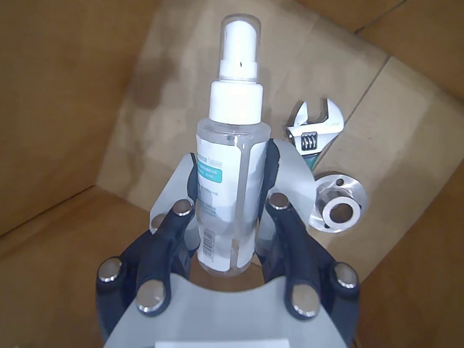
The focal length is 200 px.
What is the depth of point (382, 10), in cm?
10.5
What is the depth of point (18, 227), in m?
0.12
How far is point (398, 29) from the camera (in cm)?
11.3
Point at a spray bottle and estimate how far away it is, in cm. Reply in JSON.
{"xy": [233, 136], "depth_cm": 9.6}
